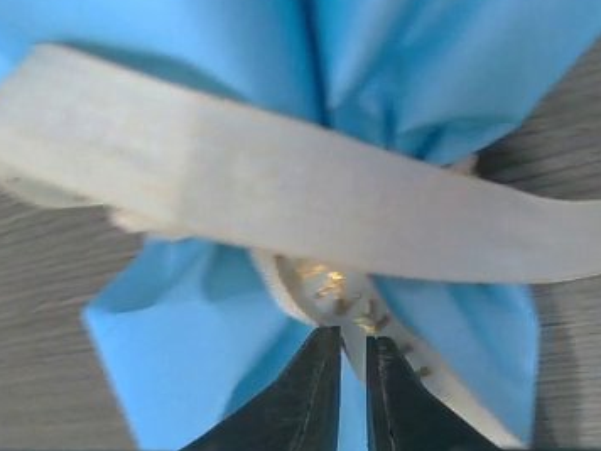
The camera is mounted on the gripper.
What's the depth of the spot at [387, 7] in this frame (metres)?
0.116 metres.

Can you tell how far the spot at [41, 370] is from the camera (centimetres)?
27.4 centimetres.

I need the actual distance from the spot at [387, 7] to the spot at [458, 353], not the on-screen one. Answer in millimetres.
74 millimetres.

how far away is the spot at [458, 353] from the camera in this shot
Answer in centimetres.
14.2 centimetres.

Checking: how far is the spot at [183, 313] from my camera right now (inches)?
6.0 inches.

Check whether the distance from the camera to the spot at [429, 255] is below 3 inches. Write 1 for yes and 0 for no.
0

